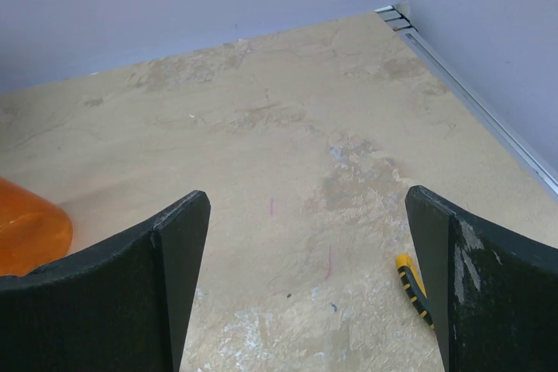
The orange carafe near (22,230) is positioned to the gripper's left.
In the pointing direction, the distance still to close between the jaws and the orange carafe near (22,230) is 2.9 in.
